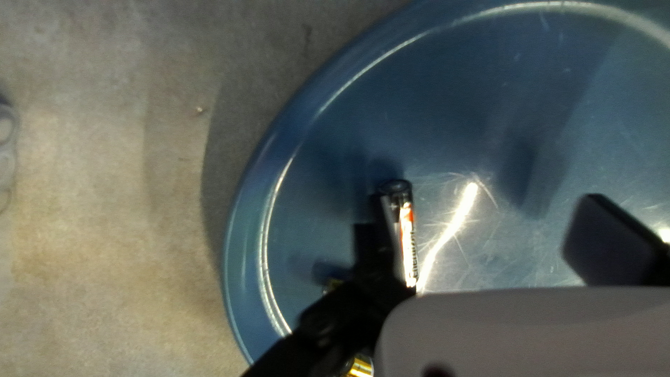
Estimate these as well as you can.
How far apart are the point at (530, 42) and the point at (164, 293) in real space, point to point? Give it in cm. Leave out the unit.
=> 19.5
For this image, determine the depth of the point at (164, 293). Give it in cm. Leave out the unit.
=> 18.2
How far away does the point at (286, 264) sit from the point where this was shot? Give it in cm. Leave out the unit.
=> 17.3
